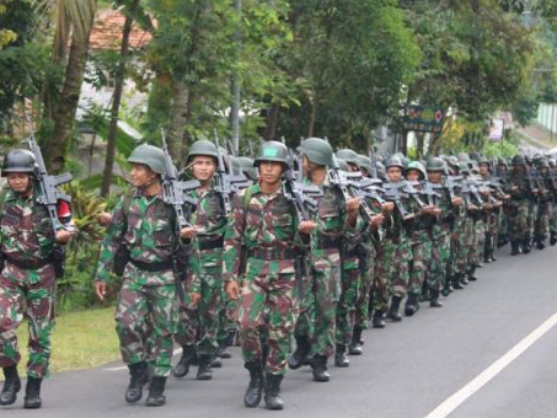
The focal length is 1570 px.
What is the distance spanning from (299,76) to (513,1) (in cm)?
502

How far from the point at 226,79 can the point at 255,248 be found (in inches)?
421

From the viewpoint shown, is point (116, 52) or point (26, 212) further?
point (116, 52)

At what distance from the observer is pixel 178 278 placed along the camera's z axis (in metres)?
12.2

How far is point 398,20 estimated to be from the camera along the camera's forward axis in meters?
26.6

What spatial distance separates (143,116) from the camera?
92.0 feet

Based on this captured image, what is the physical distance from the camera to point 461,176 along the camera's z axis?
23280 mm

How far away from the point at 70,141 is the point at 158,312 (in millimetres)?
12329

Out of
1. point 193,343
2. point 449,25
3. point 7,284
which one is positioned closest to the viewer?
point 7,284

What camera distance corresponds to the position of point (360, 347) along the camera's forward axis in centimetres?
1529

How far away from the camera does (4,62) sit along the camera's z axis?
20.8 meters

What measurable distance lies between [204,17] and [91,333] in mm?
5598

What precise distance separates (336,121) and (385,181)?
11.7 meters

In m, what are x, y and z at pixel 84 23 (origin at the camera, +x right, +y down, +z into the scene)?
(-2.49, -2.38, 20.11)

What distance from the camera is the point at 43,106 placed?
912 inches

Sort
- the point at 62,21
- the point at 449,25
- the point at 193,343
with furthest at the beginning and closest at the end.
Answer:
the point at 449,25 → the point at 62,21 → the point at 193,343

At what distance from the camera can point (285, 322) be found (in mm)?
11468

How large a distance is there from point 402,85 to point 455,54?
1254mm

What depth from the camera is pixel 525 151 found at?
33839 mm

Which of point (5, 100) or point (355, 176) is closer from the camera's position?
point (355, 176)

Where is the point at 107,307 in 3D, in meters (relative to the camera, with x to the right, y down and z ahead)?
(-2.24, 1.30, 20.46)

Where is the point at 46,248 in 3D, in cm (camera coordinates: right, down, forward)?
(-171, 29, 1152)

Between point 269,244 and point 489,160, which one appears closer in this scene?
point 269,244
